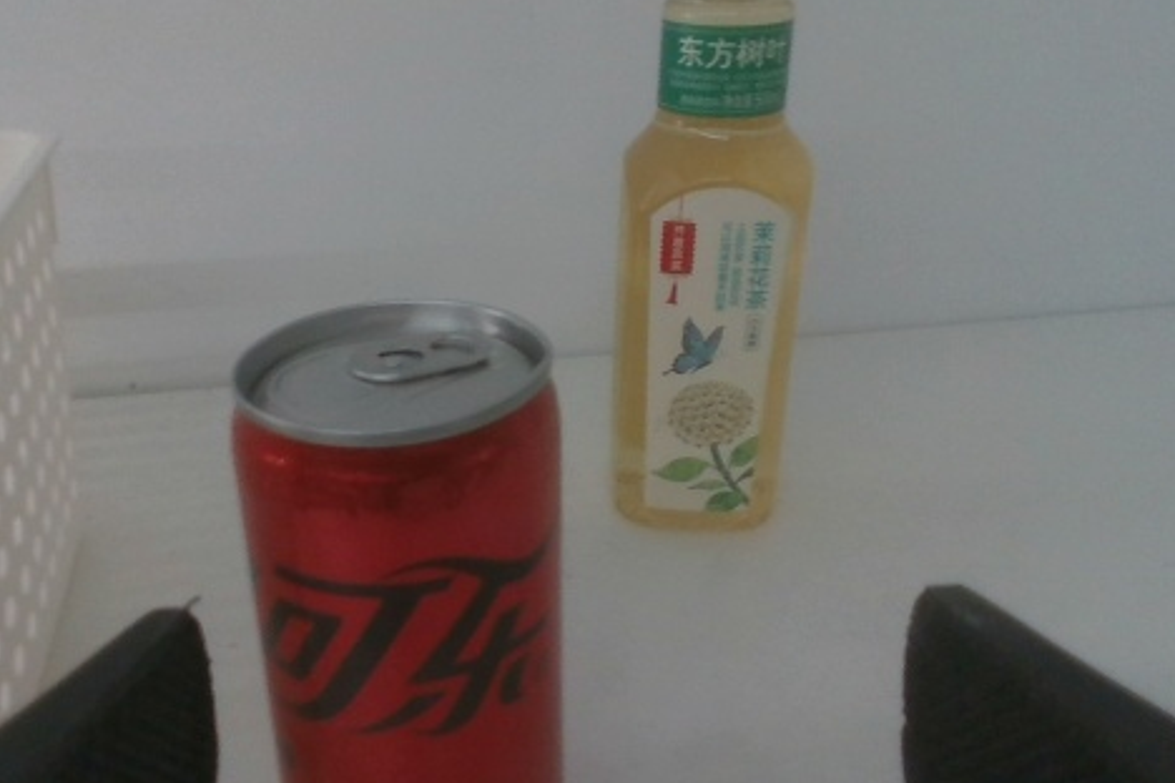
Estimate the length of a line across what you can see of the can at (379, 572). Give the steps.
Real size ≈ 5.3 cm
Edges: (252, 572), (558, 572)
Size in the image = 558 − 252 = 306 px
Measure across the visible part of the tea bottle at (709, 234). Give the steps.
Real size ≈ 5.6 cm
Edges: (623, 230), (806, 239)
Size in the image = √((806 − 623)² + (239 − 230)²) = 183 px
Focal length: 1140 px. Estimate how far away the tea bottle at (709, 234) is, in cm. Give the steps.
Distance from the camera = focal length × real size ÷ size in the image = 1140 × 5.6 ÷ 183 = 34.9 cm
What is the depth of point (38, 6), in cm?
44.8
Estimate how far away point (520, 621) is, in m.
0.19
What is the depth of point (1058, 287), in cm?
58.5
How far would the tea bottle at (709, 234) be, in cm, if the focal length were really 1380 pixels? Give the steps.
Distance from the camera = focal length × real size ÷ size in the image = 1380 × 5.6 ÷ 183 = 42.2 cm
